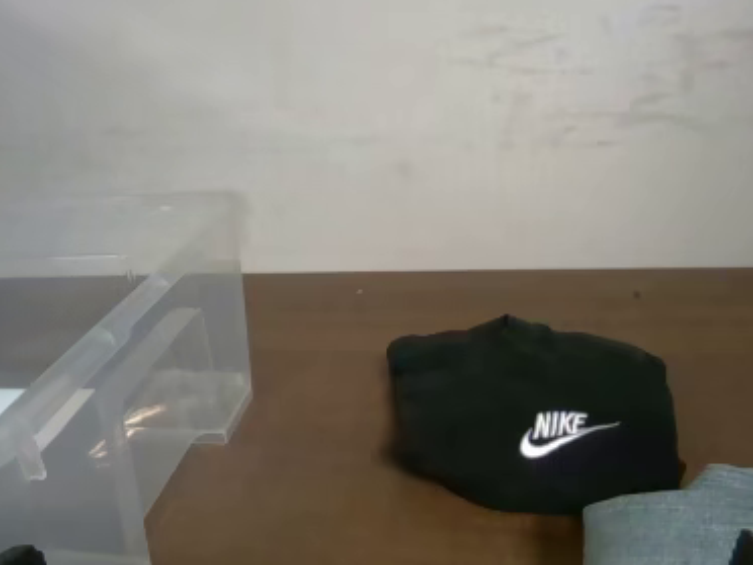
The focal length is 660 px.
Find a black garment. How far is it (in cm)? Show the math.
Location: (529, 404)
Edge pixels: (397, 429), (671, 401)
Size in the image = √((671 − 397)² + (429 − 401)²) = 275 px
Actual size ≈ 15.5 cm
Distance from the camera = focal length × actual size ÷ size in the image = 660 × 15.5 ÷ 275 = 37.2 cm
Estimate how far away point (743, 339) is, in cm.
47.4
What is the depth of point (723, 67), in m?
0.489
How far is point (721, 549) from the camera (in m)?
0.237
